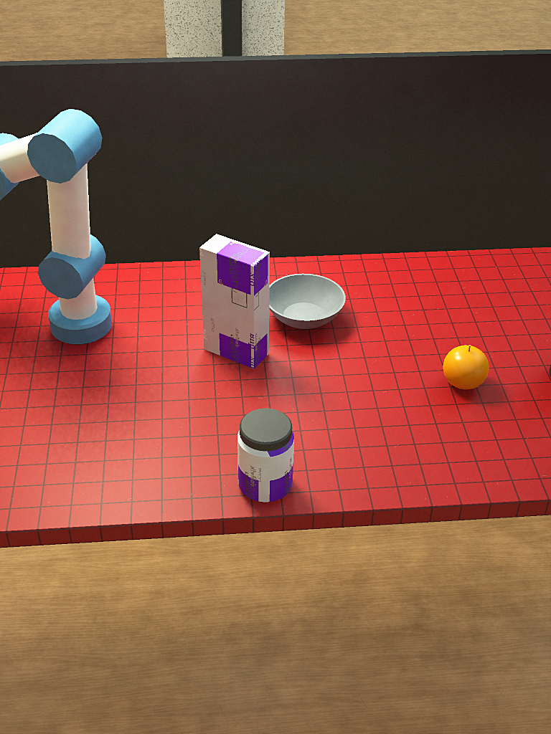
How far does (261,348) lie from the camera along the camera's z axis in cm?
138.4

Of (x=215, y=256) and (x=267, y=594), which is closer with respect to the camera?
(x=215, y=256)

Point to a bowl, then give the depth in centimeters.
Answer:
(305, 300), 150.9 centimeters

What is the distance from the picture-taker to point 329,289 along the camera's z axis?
1.496 m

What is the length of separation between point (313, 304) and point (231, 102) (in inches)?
18.61

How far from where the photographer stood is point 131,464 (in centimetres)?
123.7

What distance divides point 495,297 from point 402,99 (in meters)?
0.464

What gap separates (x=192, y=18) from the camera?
413.2cm

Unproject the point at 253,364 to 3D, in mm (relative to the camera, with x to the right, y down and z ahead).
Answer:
(-32, -4, 1382)

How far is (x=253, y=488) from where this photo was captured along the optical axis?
3.841 feet

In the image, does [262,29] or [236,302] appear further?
[262,29]

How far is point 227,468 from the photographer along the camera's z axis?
1.234m

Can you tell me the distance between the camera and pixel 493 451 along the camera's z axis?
1.263m

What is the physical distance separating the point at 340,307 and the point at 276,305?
10.6 centimetres

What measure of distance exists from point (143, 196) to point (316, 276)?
50.6 cm

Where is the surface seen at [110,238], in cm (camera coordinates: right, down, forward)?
(-32.8, -25.6, 190.1)

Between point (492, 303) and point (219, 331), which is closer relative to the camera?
point (219, 331)

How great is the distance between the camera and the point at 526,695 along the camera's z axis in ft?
6.272
